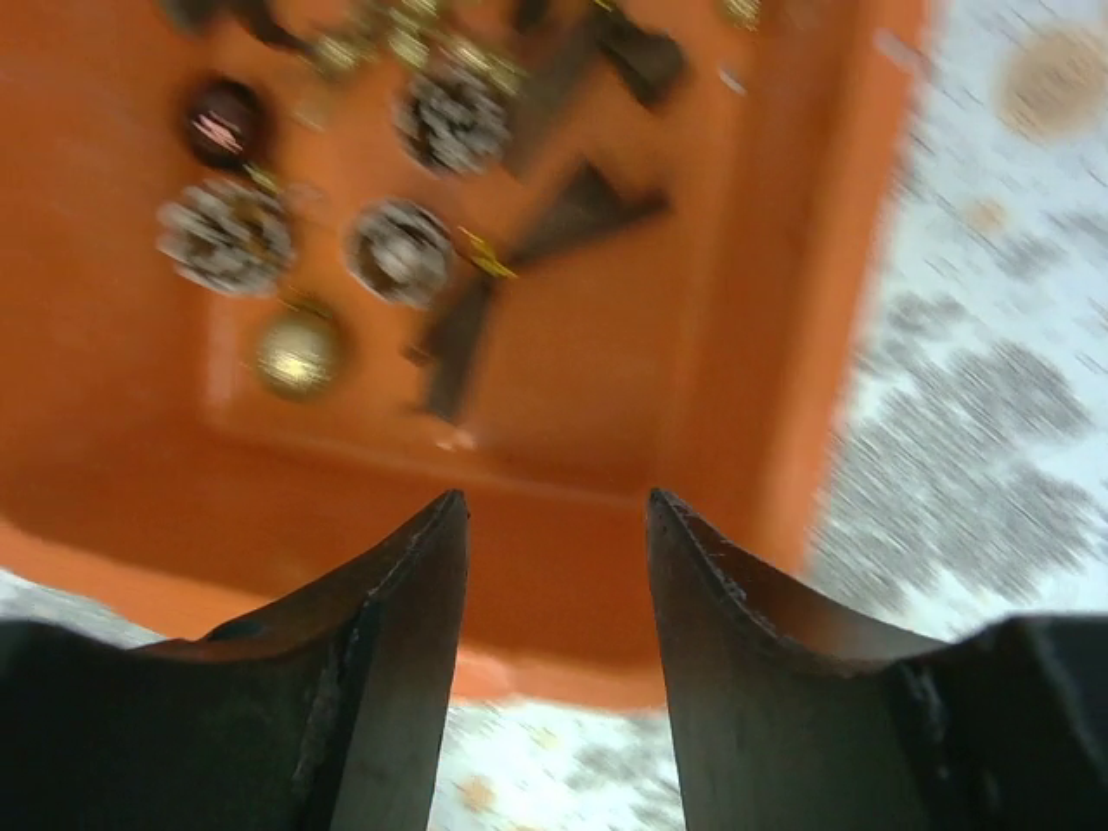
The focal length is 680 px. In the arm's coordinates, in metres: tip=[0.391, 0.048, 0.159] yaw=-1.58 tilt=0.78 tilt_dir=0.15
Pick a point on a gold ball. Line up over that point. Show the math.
Gold ball: at (302, 350)
Going straight down, the gripper lands at: (611, 433)
Gap right in the image ≈ -0.131 m
Gap up in the image ≈ 0.037 m
Image right, in the arm's axes = (cos(yaw), sin(yaw)) = (cos(-1.58), sin(-1.58)) = (-0.009, -1.000)
Image up, in the arm's axes = (-sin(yaw), cos(yaw)) = (1.000, -0.009)
Move = gap right × image right + gap up × image up = -0.131 × (-0.009, -1.000) + 0.037 × (1.000, -0.009) = (0.038, 0.131) m
New position = tip + move = (0.391, 0.048) + (0.038, 0.131) = (0.429, 0.179) m
Distance to move = √(0.038² + 0.131²) = 0.136 m
Lined up before moving (within 0.02 m)? 0.136 ≥ 0.02, so no
